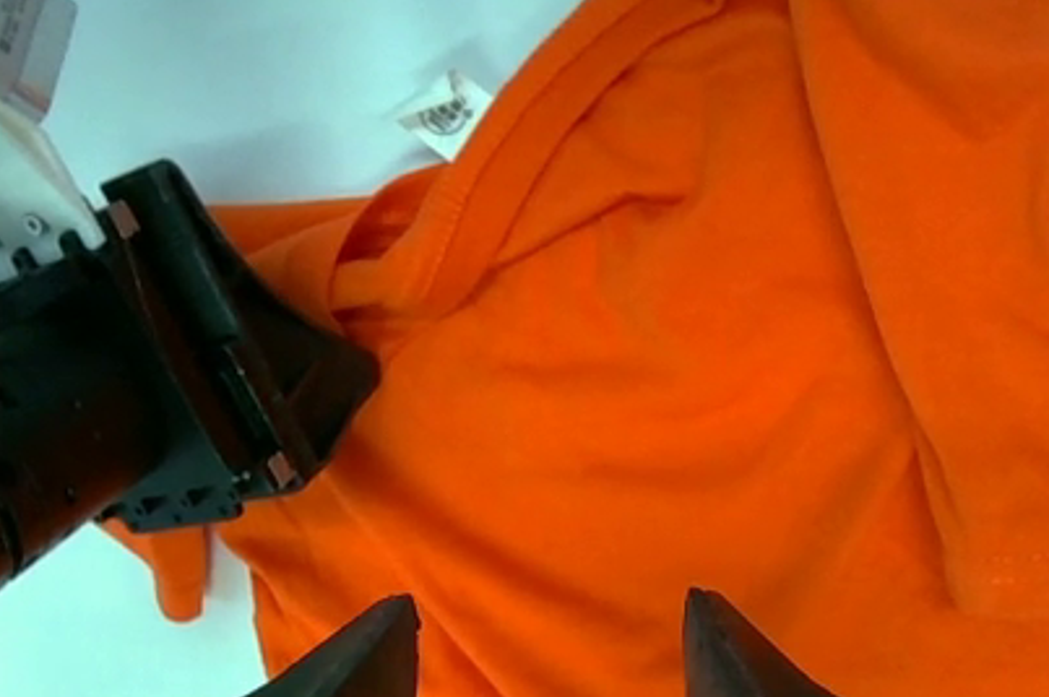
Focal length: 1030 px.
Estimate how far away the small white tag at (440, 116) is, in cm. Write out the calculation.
Physical span ≈ 2.5 cm
Edges: (422, 142), (469, 79)
Apparent span = √((469 − 422)² + (142 − 79)²) = 79 px
Depth = focal length × physical span / apparent span = 1030 × 2.5 / 79 = 32.6 cm
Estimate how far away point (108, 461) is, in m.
0.263
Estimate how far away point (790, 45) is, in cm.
29.6
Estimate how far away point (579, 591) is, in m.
0.363
